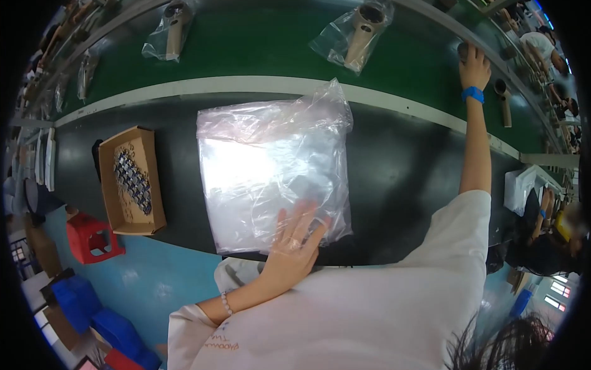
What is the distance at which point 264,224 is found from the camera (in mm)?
330

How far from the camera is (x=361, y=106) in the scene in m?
0.315

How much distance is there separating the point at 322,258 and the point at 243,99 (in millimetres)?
328

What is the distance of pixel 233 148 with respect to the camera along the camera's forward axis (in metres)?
0.307

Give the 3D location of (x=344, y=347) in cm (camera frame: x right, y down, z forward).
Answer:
(5.1, 17.6, 15.0)

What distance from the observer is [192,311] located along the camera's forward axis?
275 millimetres

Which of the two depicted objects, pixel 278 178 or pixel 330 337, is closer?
pixel 330 337

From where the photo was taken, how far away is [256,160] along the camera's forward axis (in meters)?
0.312

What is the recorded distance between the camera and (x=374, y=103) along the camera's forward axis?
31.1 centimetres

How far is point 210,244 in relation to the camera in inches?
13.28

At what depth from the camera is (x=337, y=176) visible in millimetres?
319

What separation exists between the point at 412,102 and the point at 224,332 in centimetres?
51.1

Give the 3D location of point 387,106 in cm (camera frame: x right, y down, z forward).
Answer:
(17.1, -14.7, 30.9)

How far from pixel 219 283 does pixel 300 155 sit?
0.439m

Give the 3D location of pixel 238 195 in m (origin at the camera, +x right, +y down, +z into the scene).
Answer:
(-0.097, 0.018, 0.317)

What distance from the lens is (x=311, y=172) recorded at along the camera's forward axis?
31.9 centimetres

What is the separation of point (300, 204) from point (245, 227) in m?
0.104

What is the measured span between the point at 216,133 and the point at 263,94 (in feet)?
0.339

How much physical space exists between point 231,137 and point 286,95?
11.4cm
